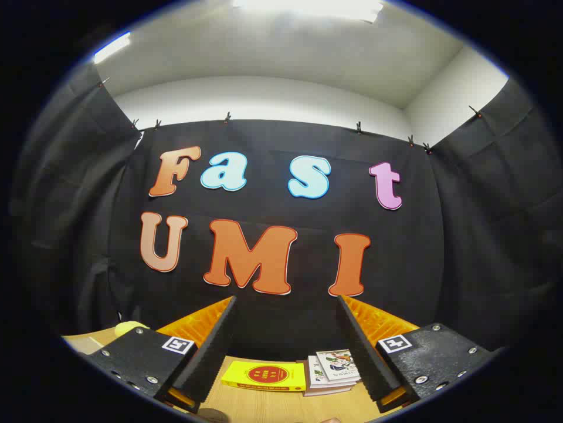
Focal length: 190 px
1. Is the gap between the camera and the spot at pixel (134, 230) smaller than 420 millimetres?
No.
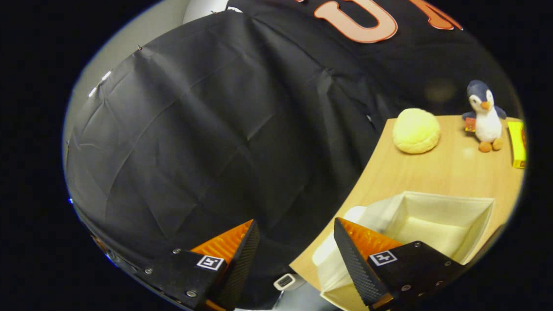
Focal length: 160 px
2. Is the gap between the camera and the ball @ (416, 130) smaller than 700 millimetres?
Yes.
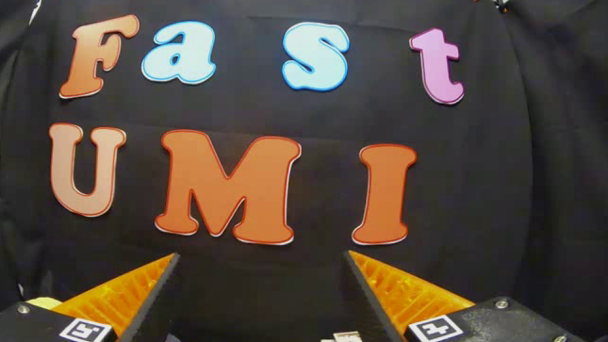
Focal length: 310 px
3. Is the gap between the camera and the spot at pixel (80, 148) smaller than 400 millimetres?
No.
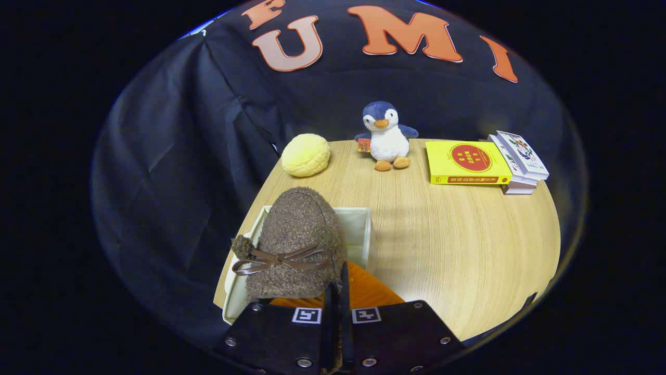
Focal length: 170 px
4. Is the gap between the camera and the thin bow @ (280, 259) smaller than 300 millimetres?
Yes.
